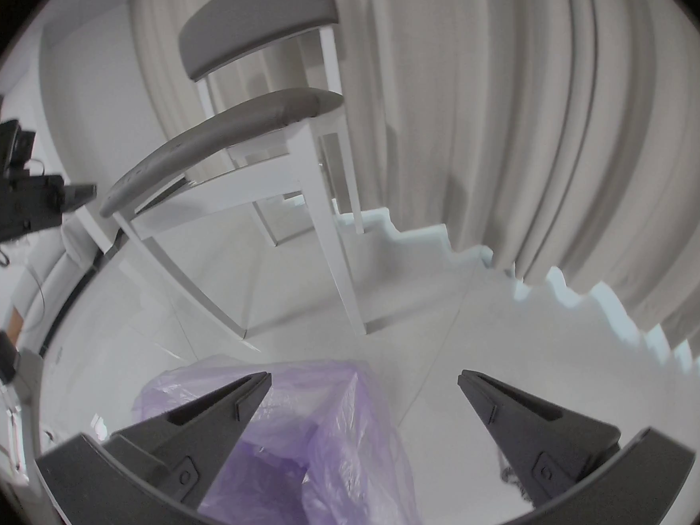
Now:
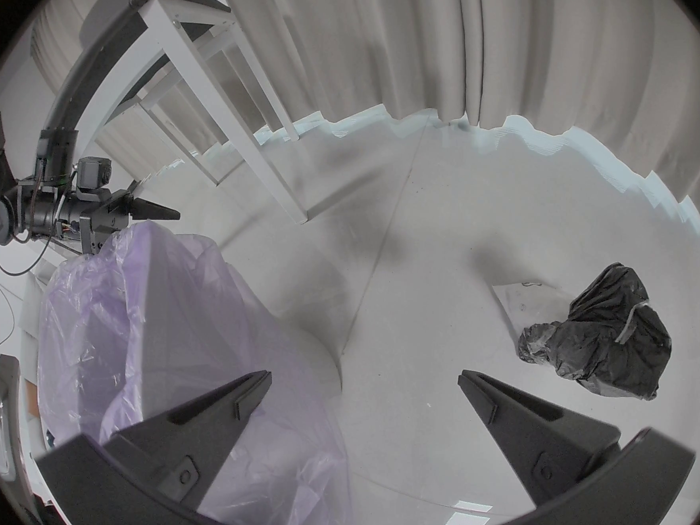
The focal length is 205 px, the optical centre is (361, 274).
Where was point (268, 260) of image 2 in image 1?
[325, 358]
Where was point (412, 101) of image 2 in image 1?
[473, 241]
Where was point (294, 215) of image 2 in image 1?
[355, 324]
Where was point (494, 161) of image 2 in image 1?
[526, 316]
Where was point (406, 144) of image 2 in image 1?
[459, 280]
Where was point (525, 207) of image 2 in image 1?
[539, 367]
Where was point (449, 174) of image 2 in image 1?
[488, 324]
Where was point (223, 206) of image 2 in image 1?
[282, 275]
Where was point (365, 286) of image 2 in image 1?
[405, 410]
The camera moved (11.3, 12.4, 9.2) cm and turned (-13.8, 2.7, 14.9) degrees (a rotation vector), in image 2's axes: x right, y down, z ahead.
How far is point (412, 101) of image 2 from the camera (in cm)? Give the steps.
In image 1: (473, 241)
Lens distortion: too large to triangulate
Depth ≈ 39.9 cm
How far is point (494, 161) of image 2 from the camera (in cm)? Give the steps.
In image 1: (526, 316)
Lens distortion: too large to triangulate
Depth ≈ 33.7 cm
